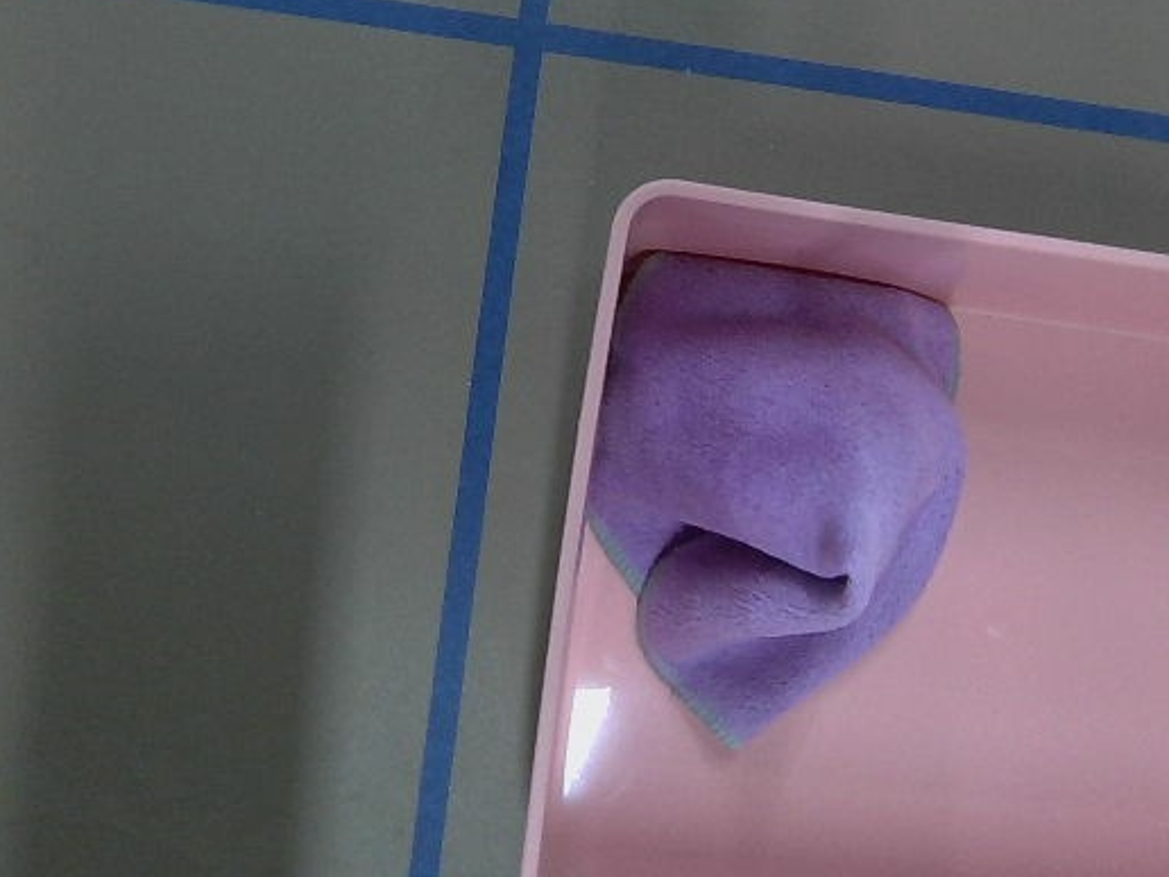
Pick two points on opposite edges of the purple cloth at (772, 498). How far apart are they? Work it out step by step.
True size: about 16.1 cm
Opposite edges: (731, 744), (810, 272)
Size in pixels = sqrt((810 - 731)^2 + (744 - 272)^2) = 479 px
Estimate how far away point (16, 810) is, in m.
0.347
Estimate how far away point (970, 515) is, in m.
0.377
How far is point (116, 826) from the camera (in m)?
0.350
